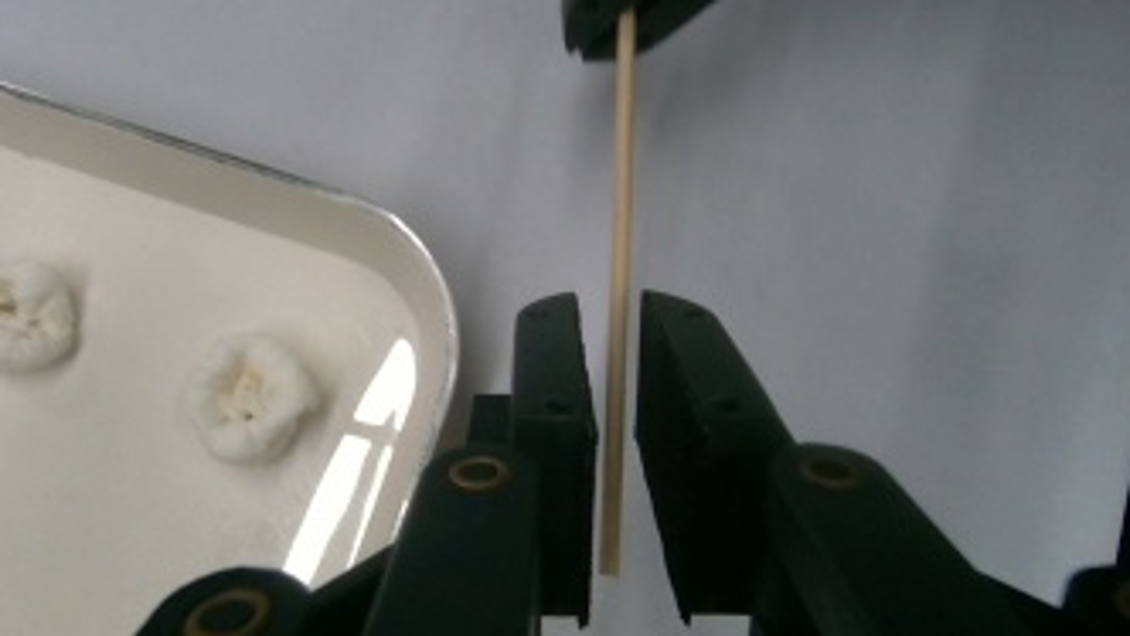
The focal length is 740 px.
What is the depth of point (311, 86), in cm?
16.2
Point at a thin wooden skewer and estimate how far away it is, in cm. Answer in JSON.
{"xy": [627, 15], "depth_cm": 12.5}
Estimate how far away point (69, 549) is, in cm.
13.9
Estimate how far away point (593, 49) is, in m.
0.133
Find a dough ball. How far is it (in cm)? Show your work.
Position in the image: (11, 304)
Edge pixels: (11, 263), (11, 372)
Span in the image = 372 − 263 = 109 px
Actual span ≈ 2.1 cm
Distance from the camera = focal length × actual span ÷ span in the image = 740 × 2.1 ÷ 109 = 14.3 cm
